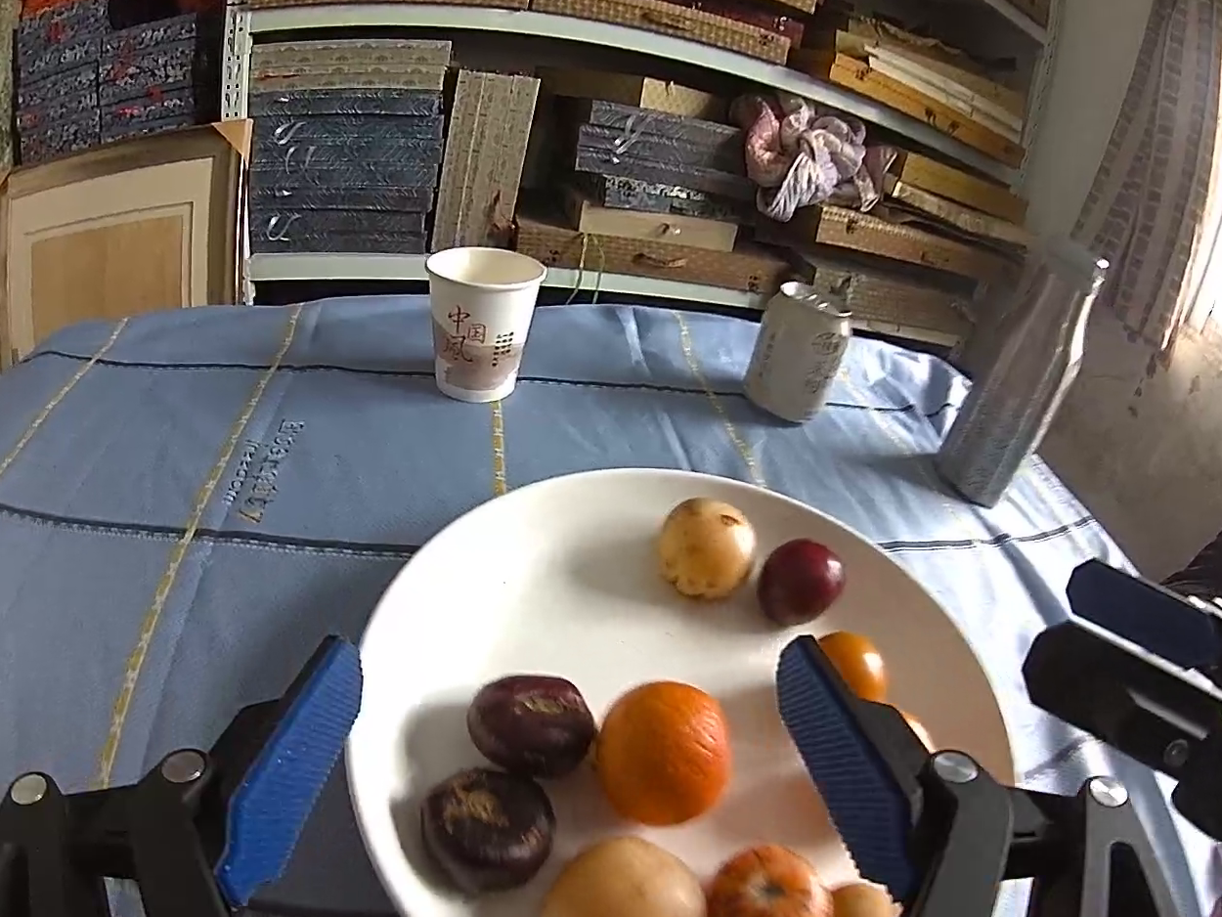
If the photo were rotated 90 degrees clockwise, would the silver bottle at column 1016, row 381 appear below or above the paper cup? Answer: below
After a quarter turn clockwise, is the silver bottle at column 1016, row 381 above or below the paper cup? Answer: below
